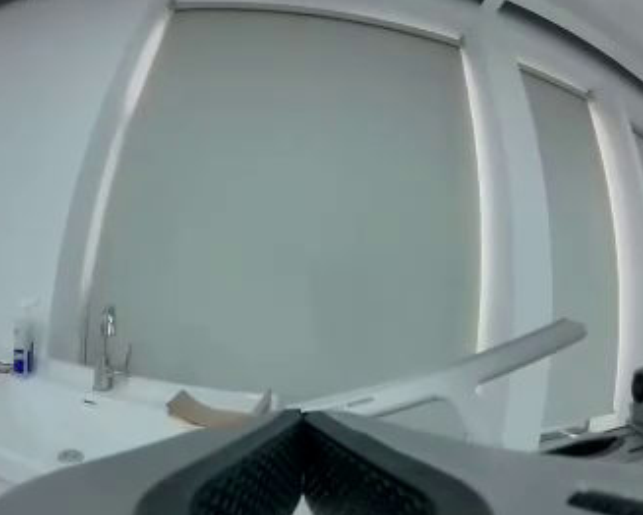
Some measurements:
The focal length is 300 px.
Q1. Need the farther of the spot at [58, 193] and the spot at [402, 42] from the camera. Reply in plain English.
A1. My answer is the spot at [402, 42].

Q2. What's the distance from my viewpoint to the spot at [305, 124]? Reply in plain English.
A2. Its depth is about 113.0 cm.

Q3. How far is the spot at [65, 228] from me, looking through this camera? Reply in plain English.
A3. 78.6 cm or so.

